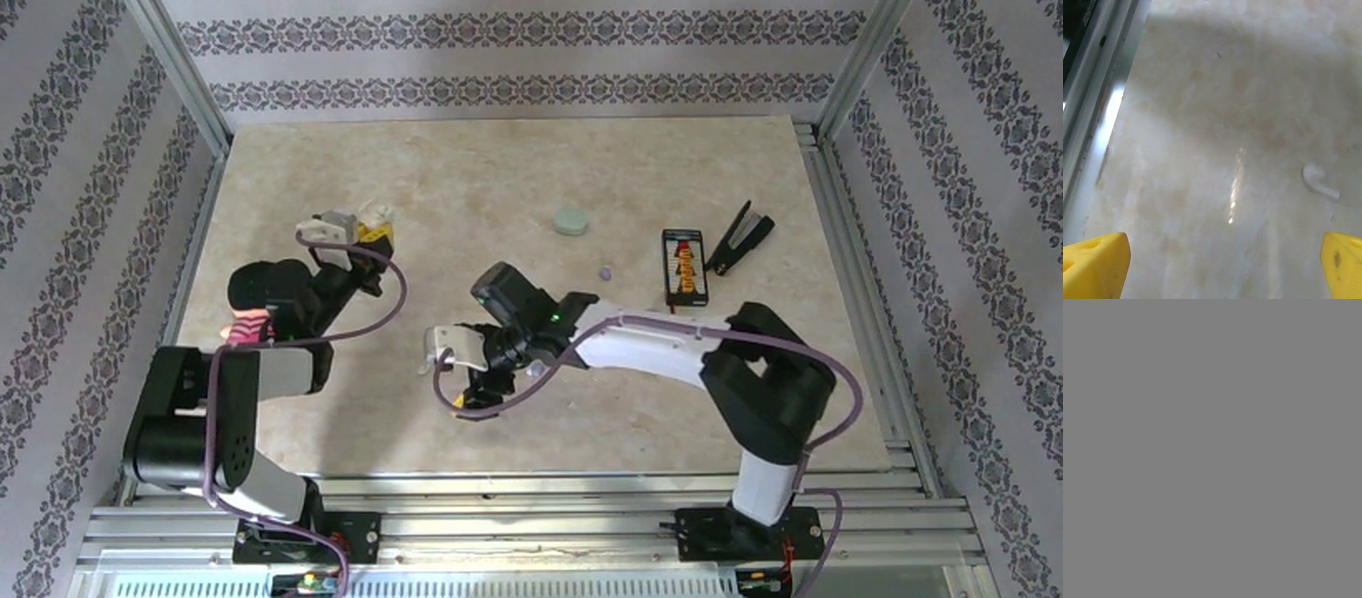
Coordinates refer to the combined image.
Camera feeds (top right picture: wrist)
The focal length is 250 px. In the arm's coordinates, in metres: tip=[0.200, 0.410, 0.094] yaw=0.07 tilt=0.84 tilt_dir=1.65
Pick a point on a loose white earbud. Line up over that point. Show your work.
Loose white earbud: pixel (1318, 181)
Going straight down, the gripper lands at: (1226, 248)
Error right in the picture ≈ 0.069 m
Error up in the picture ≈ 0.046 m
Picture right, in the arm's axes = (cos(yaw), sin(yaw)) = (cos(0.07), sin(0.07)) = (0.998, 0.070)
Picture up, in the arm's axes = (-sin(yaw), cos(yaw)) = (-0.070, 0.998)
Move = error right * picture right + error up * picture up = 0.069 * (0.998, 0.070) + 0.046 * (-0.070, 0.998) = (0.066, 0.051) m
Goal = tip + move = (0.200, 0.410) + (0.066, 0.051) = (0.266, 0.461) m
Distance to move = sqrt(0.066^2 + 0.051^2) = 0.083 m
Already lined up (within 0.02 m)? 0.083 >= 0.02, so no
